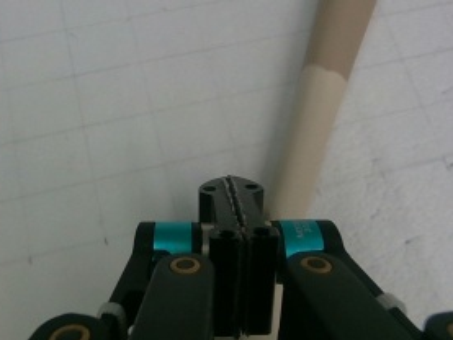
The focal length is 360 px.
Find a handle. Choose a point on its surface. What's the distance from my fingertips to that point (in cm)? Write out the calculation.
Where the fingertips would meet: pixel (219, 216), depth: about 11.2 cm
Handle: pixel (318, 105), depth: about 12.5 cm
Forward = object depth - fingertip depth = 12.5 - 11.2 = 1.3 cm
Right of the fingertips: about 3.6 cm
Down from the fingertips: about -3.8 cm
Straight-line distance = sqrt(forward^2 + right^2 + down^2) = sqrt(1.3^2 + 3.6^2 + (-3.8)^2) = 5.4 cm
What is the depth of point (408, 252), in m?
0.114
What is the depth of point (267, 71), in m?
0.128
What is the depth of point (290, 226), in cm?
7.5
